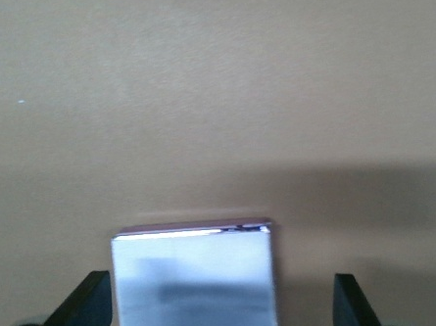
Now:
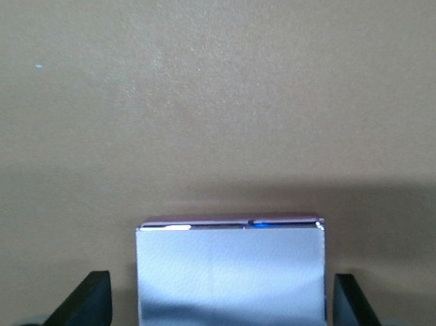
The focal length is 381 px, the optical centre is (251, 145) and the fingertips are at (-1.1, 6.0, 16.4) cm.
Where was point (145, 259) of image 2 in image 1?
[121, 264]
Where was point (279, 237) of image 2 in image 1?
[231, 241]
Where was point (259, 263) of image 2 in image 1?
[215, 263]
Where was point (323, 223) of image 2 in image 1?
[272, 225]
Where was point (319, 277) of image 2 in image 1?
[267, 272]
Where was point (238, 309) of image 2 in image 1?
[201, 302]
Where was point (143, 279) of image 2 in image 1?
[120, 280]
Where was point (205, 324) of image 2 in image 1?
[174, 316]
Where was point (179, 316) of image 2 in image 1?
[153, 310]
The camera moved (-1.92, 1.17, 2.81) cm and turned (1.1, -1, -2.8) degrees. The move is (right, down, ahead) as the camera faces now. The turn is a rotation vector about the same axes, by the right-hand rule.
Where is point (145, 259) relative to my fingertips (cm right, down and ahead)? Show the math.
In image 1: (121, 264)
Lens distortion: small
Corrected for the turn = (121, 264) rotated by (-1.1, 1, 2.8) degrees = (122, 265)
Shift in x = 122 - 145 = -23 px
Pixels from centre = 122 - 251 = -129 px
Depth = (focal length * move right - pixels from centre * move ahead) / shift = (381 * (-1.92) - (-129) * 2.81) / (-23) = (-731.52 - (-362.49)) / (-23) = -369.03 / (-23) = 16.0 cm
Right of the camera = (x - centre x) * depth / focal length = (145 - 251) * 16.0 / 381 = -4.5 cm
Down from the camera = (y - centre y) * depth / focal length = (259 - 145) * 16.0 / 381 = 4.8 cm
From the fingertips = (right, down, depth) - fingertips = (-4.5, 4.8, 16.0) - (-1.1, 6.0, 16.4) = (-3.4, -1.2, -0.4) cm
Between the fingers? maybe
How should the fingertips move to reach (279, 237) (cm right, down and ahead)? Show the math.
In image 1: (231, 241)
Lens distortion: small
Corrected for the turn = (231, 241) rotated by (-1.1, 1, 2.8) degrees = (233, 248)
Shift in x = 233 - 279 = -46 px
Pixels from centre = 233 - 251 = -18 px
Depth = (focal length * move right - pixels from centre * move ahead) / shift = (381 * (-1.92) - (-18) * 2.81) / (-46) = (-731.52 - (-50.58)) / (-46) = -680.94 / (-46) = 14.8 cm
Right of the camera = (x - centre x) * depth / focal length = (279 - 251) * 14.8 / 381 = 1.1 cm
Down from the camera = (y - centre y) * depth / focal length = (237 - 145) * 14.8 / 381 = 3.6 cm
From the fingertips = (right, down, depth) - fingertips = (1.1, 3.6, 14.8) - (-1.1, 6.0, 16.4) = (2.2, -2.4, -1.6) cm
Between the fingers? no
